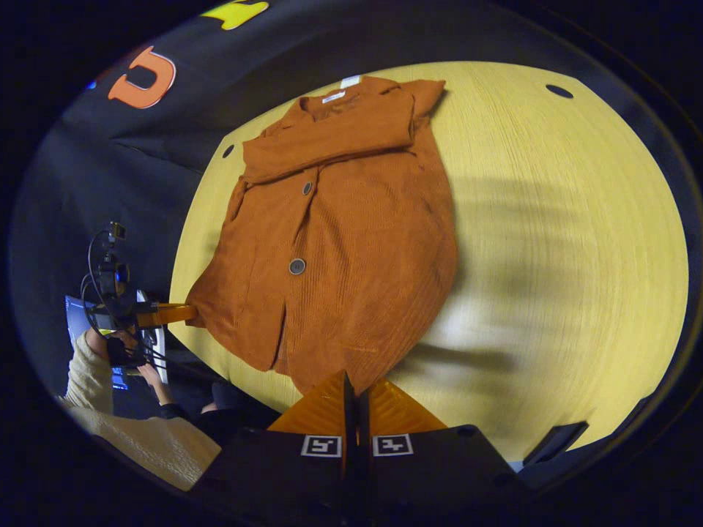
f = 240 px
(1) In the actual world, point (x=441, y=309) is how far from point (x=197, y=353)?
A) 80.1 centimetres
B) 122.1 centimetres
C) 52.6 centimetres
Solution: C
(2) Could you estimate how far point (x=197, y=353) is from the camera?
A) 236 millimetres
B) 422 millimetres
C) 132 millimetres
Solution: B
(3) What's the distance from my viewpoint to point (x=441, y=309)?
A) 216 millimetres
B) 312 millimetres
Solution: A
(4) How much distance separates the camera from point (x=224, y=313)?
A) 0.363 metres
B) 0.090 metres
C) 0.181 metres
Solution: A
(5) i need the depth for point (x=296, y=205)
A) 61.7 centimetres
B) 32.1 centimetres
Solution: B
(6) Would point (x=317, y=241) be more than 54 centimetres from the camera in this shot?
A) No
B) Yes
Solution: A
